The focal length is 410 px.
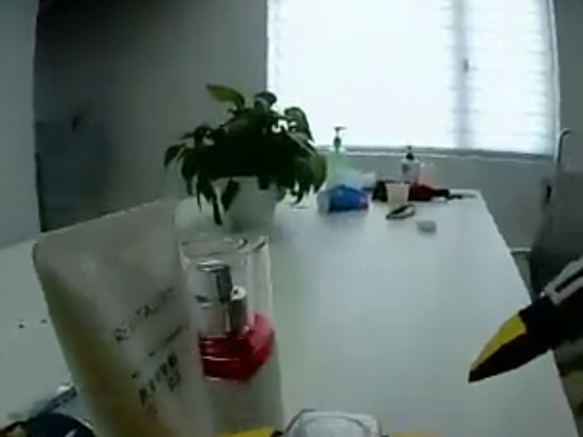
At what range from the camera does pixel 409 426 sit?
26.1cm

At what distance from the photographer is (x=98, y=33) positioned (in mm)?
2965

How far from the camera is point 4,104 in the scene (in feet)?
7.441

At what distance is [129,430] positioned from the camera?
8.7 cm

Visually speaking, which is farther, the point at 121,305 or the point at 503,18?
the point at 503,18

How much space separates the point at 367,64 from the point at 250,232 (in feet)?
5.724

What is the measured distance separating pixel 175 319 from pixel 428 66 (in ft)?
7.882

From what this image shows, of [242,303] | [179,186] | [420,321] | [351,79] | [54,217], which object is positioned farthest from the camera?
[54,217]

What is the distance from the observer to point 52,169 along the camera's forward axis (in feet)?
11.041

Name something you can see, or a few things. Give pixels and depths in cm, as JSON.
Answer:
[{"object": "green plant", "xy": [250, 146], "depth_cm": 93.6}]

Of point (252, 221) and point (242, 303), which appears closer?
point (242, 303)

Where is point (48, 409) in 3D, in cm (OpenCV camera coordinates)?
(-21.2, 15.6, 27.3)

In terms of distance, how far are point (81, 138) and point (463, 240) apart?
3.311 m

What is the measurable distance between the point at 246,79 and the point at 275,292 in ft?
7.368

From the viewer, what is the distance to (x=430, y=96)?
2.196m

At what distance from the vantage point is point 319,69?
241.9 cm

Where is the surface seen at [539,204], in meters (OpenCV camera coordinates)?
(1.399, -0.105, 1.991)

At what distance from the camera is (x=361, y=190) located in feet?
4.073
